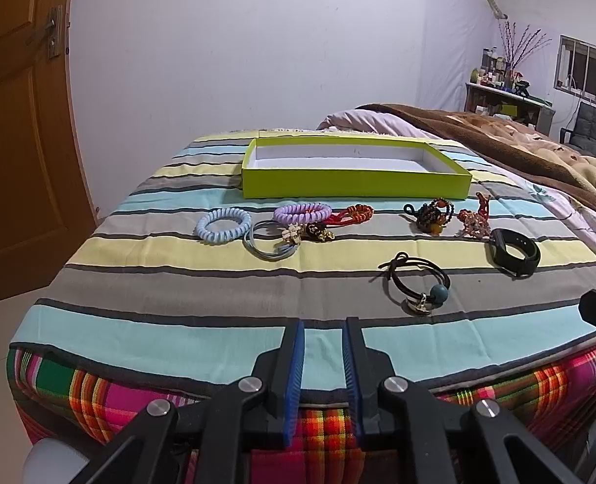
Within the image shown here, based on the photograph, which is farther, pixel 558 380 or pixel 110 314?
pixel 110 314

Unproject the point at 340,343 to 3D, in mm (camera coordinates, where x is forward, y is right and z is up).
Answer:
(168, 24, -59)

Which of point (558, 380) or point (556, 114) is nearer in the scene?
point (558, 380)

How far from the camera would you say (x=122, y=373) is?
14.1 cm

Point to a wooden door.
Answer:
(1, 127)

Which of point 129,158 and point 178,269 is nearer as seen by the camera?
point 178,269

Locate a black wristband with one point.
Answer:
(514,252)

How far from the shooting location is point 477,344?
0.157 m

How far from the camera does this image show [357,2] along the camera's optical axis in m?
1.281

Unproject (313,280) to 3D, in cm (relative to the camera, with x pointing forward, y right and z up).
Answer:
(21.7, 1.1, -2.8)

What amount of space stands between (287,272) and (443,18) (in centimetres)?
241.5

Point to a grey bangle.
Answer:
(271, 241)

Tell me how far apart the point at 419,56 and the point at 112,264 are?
2187 millimetres

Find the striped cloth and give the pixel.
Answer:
[182, 298]

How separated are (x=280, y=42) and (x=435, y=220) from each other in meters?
1.385

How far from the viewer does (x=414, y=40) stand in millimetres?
1587

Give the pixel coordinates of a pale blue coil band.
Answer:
(222,226)

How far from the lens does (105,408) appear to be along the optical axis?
0.123 meters

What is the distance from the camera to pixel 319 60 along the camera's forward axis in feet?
4.560

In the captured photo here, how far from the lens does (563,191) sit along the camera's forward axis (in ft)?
1.705

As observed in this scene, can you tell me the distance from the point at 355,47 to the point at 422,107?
0.770 meters

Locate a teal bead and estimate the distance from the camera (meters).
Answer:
(439, 293), 0.190 meters

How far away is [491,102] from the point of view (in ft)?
6.774
